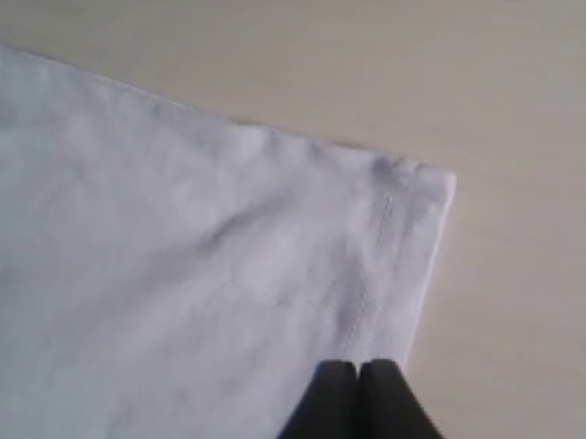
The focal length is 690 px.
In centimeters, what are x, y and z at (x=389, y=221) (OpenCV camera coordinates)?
(3.1, 0.1, 22.0)

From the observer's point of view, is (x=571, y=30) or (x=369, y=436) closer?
(x=369, y=436)

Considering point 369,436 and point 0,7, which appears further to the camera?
point 0,7

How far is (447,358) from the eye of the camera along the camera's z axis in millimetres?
213

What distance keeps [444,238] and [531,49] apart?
0.067 meters

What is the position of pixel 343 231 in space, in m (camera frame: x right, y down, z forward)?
(0.016, 0.004, 0.222)

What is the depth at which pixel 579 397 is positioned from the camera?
0.206 metres

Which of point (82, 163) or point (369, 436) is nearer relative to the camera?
point (369, 436)

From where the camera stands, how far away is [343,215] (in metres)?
0.222

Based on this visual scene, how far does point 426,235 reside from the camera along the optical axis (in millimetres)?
218

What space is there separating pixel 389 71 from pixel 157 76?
0.077 m

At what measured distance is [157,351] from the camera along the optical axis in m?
0.227

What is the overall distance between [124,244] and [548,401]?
14.3cm

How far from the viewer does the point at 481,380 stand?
0.691 feet

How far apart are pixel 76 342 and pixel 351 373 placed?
146mm

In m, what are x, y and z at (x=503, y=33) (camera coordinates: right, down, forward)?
(0.068, -0.060, 0.221)

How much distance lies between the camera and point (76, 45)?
0.242 m

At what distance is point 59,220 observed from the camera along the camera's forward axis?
0.236m

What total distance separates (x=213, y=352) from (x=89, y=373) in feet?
0.132

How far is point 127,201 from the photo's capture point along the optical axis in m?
0.233
